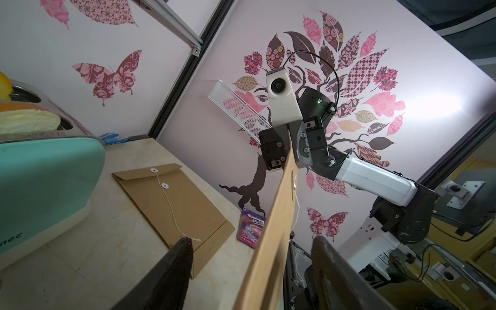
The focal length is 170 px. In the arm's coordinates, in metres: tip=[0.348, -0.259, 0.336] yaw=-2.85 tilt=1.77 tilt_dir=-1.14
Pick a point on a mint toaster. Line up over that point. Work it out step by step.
Mint toaster: pixel (52, 163)
Spot straight below the gripper: (249, 247)
Error right in the picture ~ -0.211 m
Error up in the picture ~ 0.129 m
Picture right, in the arm's axes = (cos(yaw), sin(yaw)) = (cos(-2.85), sin(-2.85)) = (-0.958, -0.287)
Picture up, in the arm's axes = (-sin(yaw), cos(yaw)) = (0.287, -0.958)
Move = error right * picture right + error up * picture up = -0.211 * (-0.958, -0.287) + 0.129 * (0.287, -0.958) = (0.239, -0.063) m
Target = tip + move = (0.348, -0.259) + (0.239, -0.063) = (0.587, -0.322) m
Distance to move = sqrt(0.239**2 + (-0.063)**2) = 0.247 m
Lined up already (within 0.02 m)? 0.247 >= 0.02, so no
